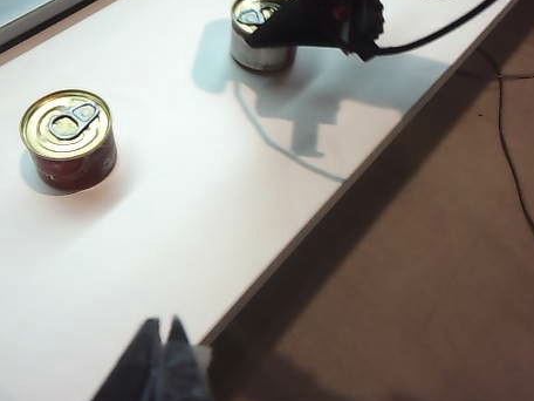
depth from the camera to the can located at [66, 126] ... 32.1 cm.
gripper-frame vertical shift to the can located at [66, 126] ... 7.6 cm down.
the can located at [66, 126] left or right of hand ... Left.
